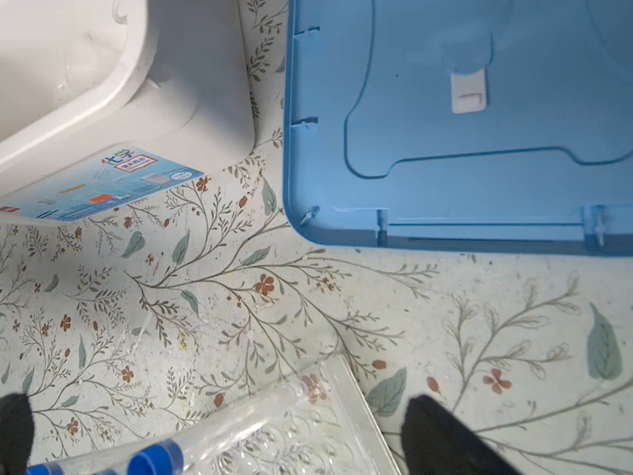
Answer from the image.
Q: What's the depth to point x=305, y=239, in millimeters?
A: 303 millimeters
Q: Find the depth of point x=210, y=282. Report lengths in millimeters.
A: 325 millimeters
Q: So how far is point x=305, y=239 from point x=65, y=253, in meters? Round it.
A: 0.29 meters
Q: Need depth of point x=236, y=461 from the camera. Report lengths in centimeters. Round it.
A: 30 centimeters
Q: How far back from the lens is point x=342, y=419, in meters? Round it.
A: 0.27 meters
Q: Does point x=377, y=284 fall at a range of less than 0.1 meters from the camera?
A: no
